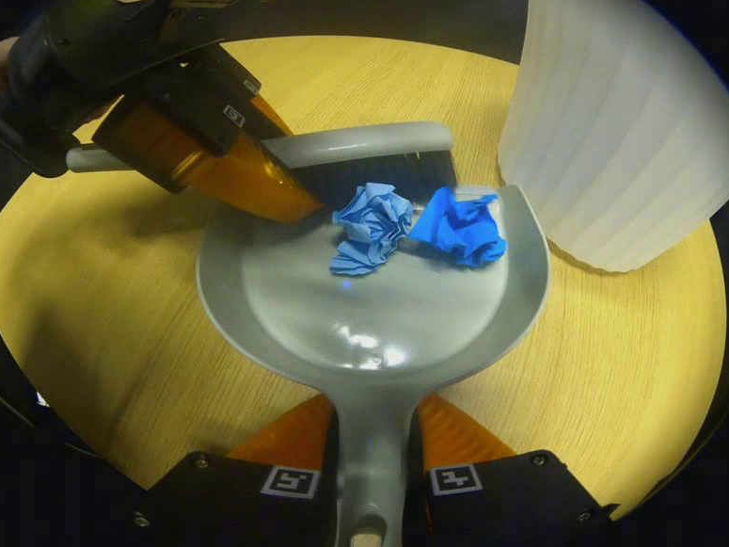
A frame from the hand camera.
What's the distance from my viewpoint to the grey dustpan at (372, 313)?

17 cm, roughly.

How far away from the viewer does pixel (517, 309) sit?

It's about 14 cm away.

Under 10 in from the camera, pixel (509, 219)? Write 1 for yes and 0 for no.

1

